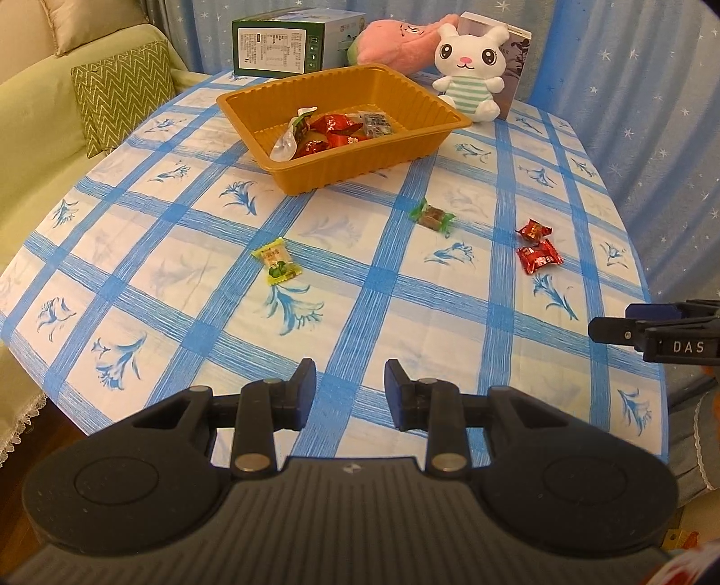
Question: Work out how far pixel (483, 272) is from the camera's viewpoint. Reply in plain English.
Answer: Looks like 318 mm.

Question: Please tell me the depth of pixel (92, 223) as seen from the camera. Reply in plain English.
Answer: Approximately 316 mm.

Question: depth from camera for pixel (248, 286)
Reply in plain English.
Answer: It's 286 mm away.

Question: Which is the more faraway one, pixel (230, 327) or pixel (602, 218)? Reply in plain English.
Answer: I'd go with pixel (602, 218).

Question: i need the depth for pixel (518, 319)
Reply in plain English.
Answer: 287 mm from the camera.

Question: How far is pixel (285, 180) from me, looking through this camera? Reply in plain English.
Answer: I'd say 328 mm.

Question: how far apart pixel (285, 180) and pixel (602, 218)
Reply in plain English.
Answer: I'd say 453 mm.

